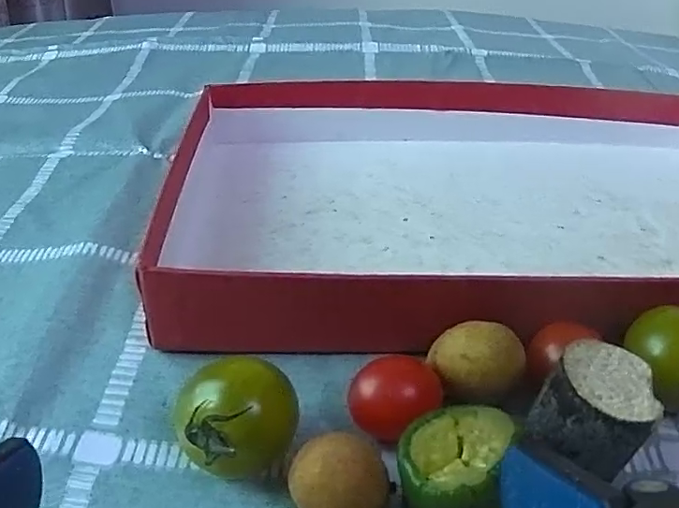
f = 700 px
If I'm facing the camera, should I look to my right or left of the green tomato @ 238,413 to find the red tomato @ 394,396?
Left.
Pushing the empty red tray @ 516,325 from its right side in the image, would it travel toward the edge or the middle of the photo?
The middle.
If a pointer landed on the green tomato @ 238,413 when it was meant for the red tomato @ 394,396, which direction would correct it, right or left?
Right.
